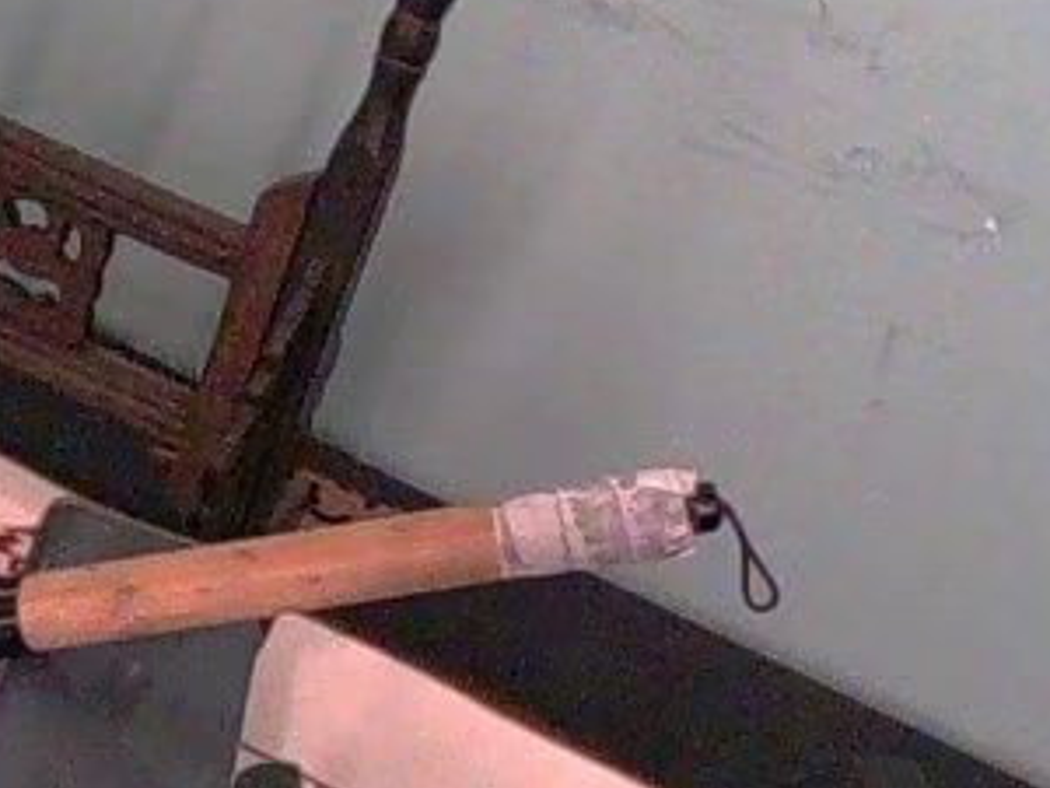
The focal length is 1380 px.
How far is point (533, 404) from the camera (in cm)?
44.1
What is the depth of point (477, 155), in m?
0.42
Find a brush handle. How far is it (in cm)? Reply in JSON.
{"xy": [614, 523], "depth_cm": 22.0}
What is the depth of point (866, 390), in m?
0.41
